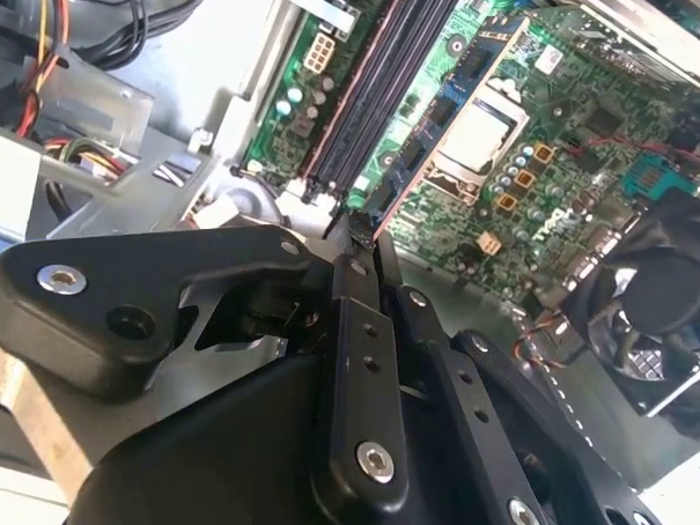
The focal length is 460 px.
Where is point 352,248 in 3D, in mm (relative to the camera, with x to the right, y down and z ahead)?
(1, -4, 136)

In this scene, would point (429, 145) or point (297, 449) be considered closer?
point (297, 449)

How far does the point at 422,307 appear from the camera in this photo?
123 mm

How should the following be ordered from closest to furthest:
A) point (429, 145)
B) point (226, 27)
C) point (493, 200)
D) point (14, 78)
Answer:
point (429, 145)
point (14, 78)
point (226, 27)
point (493, 200)

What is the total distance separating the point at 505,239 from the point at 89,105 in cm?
26.4

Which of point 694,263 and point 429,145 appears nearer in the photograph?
point 429,145

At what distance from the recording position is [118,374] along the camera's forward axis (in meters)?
0.064

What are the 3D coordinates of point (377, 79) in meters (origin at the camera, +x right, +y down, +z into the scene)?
(0.016, -0.105, 0.261)

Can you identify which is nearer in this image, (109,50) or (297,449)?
(297,449)

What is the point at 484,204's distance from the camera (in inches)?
12.16

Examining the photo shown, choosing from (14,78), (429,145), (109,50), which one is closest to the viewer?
(429,145)

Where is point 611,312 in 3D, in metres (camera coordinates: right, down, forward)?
(0.146, 0.028, 0.255)

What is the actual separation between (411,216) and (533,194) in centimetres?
8.3

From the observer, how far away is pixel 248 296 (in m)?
0.103

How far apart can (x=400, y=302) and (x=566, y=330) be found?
0.769ft

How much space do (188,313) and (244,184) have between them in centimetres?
22.9

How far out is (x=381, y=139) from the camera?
0.285 meters

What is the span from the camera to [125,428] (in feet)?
0.212

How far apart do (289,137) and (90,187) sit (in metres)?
0.123

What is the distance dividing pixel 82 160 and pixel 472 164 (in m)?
0.246

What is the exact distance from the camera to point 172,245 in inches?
3.54

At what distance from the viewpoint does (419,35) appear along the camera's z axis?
25.2 centimetres

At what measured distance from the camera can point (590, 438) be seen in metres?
0.255
